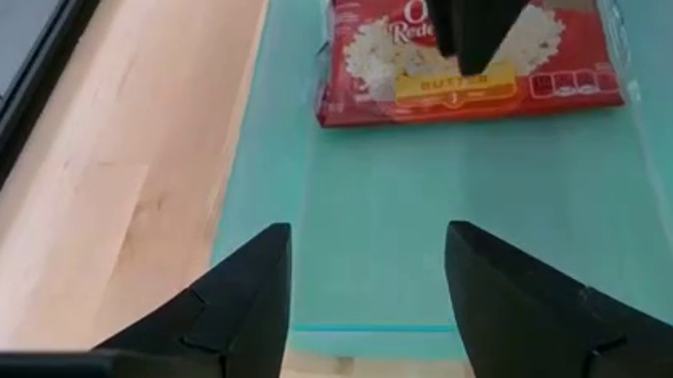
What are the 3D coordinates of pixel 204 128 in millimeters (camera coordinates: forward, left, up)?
(322, 83, 38)

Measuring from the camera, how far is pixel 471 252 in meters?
0.09

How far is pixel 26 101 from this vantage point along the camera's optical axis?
364 millimetres

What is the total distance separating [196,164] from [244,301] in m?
0.25

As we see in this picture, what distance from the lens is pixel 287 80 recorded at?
0.32m

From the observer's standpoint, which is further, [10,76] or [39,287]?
[10,76]

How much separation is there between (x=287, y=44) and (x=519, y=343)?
0.29 meters

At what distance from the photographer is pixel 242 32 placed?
1.185 ft

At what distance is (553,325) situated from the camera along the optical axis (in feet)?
0.22

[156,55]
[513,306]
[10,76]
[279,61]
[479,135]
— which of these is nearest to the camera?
[513,306]

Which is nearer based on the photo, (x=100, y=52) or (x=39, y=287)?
(x=39, y=287)

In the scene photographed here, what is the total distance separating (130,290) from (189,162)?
81mm

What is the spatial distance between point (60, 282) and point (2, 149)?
12.1cm

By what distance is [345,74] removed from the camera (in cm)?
29.3

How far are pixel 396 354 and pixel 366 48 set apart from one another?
0.17 metres

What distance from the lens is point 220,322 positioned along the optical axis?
0.07 metres

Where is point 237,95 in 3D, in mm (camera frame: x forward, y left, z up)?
(330, 64, 60)

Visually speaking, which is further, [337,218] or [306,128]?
[306,128]

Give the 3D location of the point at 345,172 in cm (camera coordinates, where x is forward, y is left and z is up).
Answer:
(27.8, -0.4, 0.9)

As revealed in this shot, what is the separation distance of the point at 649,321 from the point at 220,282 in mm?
58

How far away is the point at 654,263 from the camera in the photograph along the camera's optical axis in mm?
217

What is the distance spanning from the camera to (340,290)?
0.806 ft

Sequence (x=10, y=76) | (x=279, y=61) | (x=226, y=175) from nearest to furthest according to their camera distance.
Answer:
1. (x=226, y=175)
2. (x=279, y=61)
3. (x=10, y=76)
